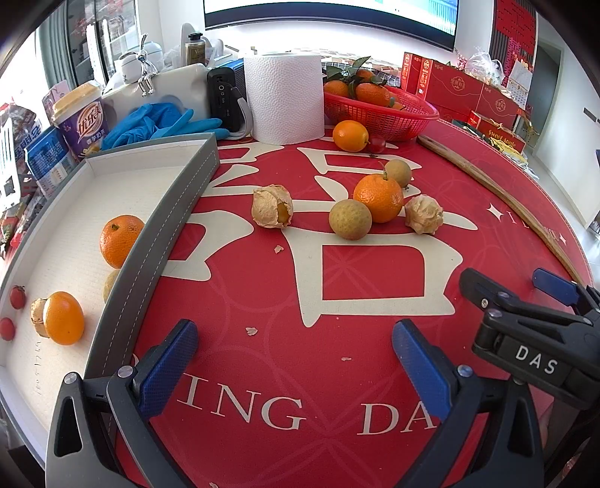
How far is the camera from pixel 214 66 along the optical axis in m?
0.199

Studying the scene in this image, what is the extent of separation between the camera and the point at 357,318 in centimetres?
11.6

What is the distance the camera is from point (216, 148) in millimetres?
182

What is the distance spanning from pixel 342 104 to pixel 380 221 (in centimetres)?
14.9

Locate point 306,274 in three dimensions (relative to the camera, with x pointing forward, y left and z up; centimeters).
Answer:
(13.2, -0.7, -1.1)

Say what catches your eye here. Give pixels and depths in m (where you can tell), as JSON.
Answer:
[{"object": "papery-husked physalis", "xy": [272, 207], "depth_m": 0.133}, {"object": "stemmed mandarin", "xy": [379, 197], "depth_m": 0.137}, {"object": "orange mandarin", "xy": [120, 240], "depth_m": 0.111}, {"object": "white paper towel roll", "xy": [285, 98], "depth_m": 0.181}, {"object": "oval orange kumquat", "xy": [64, 319]}, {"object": "white floor", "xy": [579, 181]}]

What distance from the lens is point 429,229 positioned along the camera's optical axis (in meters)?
0.141

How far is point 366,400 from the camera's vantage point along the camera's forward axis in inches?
3.55

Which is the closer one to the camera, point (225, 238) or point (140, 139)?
point (225, 238)

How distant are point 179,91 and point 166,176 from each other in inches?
4.37

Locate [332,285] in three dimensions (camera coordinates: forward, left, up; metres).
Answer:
(0.127, -0.021, -0.016)

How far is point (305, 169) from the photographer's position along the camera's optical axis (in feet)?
0.636

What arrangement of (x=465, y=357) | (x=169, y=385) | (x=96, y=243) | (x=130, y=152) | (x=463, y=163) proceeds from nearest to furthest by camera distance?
(x=169, y=385) < (x=465, y=357) < (x=96, y=243) < (x=130, y=152) < (x=463, y=163)

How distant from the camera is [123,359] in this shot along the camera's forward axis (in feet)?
0.290

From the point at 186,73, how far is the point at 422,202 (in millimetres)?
268

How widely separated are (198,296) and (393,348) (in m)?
0.110

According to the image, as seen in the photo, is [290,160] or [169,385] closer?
[169,385]

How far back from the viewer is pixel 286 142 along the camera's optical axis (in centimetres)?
22.0
